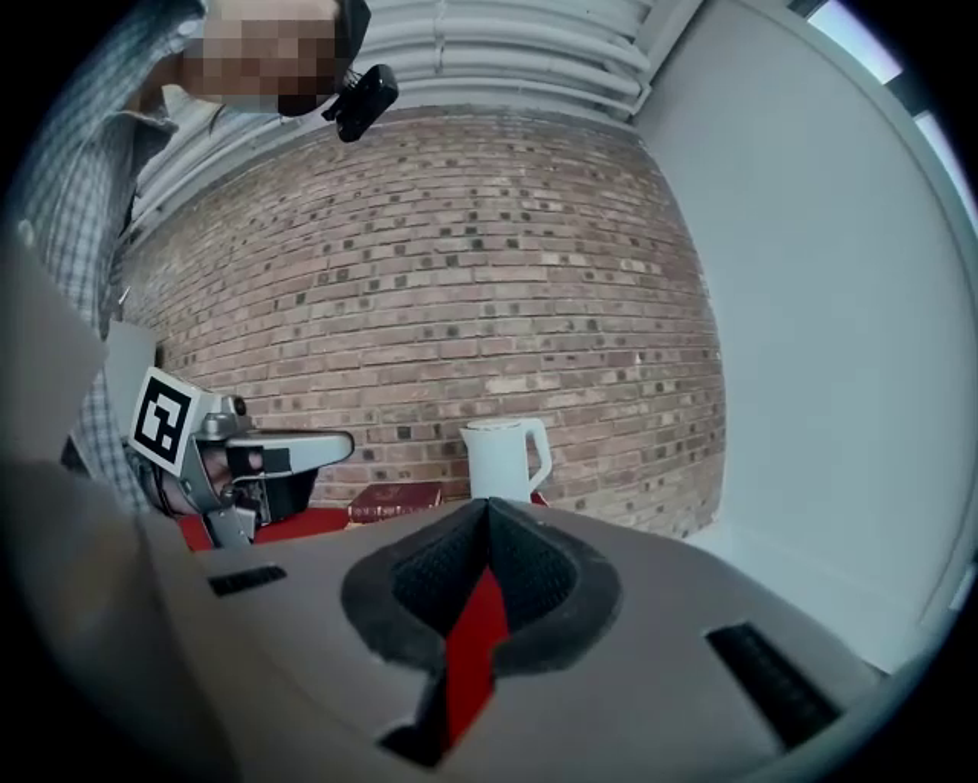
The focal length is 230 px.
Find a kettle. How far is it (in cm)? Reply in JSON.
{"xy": [494, 441], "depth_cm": 50.9}
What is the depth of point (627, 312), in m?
0.725
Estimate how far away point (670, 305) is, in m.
0.745
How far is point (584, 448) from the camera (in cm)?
69.6
